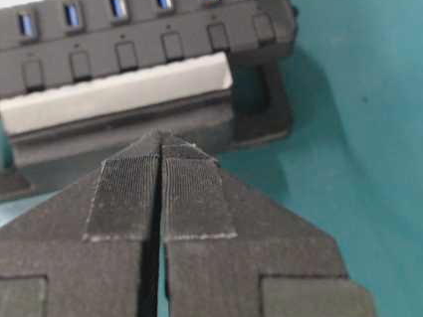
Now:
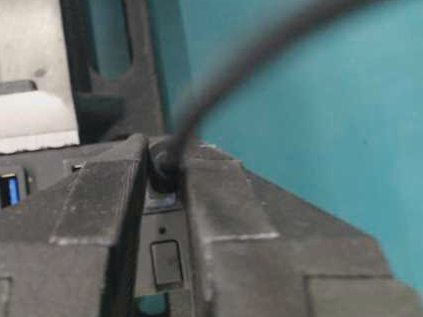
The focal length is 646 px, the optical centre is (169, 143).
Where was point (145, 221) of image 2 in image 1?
[247, 4]
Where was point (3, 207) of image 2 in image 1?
[157, 4]
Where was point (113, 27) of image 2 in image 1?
out of view
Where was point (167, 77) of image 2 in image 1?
out of view
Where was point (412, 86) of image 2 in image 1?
out of view
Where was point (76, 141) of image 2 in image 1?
out of view
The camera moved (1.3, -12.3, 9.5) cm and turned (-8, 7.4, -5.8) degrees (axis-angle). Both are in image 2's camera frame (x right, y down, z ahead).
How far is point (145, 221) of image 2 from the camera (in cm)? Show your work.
Same point in image 1: (247, 4)
Lens distortion: small
With the camera's turn undone = (247, 4) rotated by (8, -7.4, 5.8) degrees = (183, -87)
Parallax in y = -87 - 221 = -308 px
Pixels from centre = -87 - 143 = -230 px
Depth = (focal length * move down - pixels from centre * move ahead) / parallax = (646 * (-12.3) - (-230) * 9.5) / (-308) = (-7945.8 - (-2185)) / (-308) = -5760.8 / (-308) = 18.7 cm
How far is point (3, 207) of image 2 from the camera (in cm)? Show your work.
Same point in image 1: (157, 4)
Lens distortion: small
With the camera's turn undone = (157, 4) rotated by (8, -7.4, 5.8) degrees = (90, -101)
Parallax in y = -101 - 207 = -308 px
Pixels from centre = -101 - 143 = -244 px
Depth = (focal length * move down - pixels from centre * move ahead) / parallax = (646 * (-12.3) - (-244) * 9.5) / (-308) = (-7945.8 - (-2318)) / (-308) = -5627.8 / (-308) = 18.3 cm
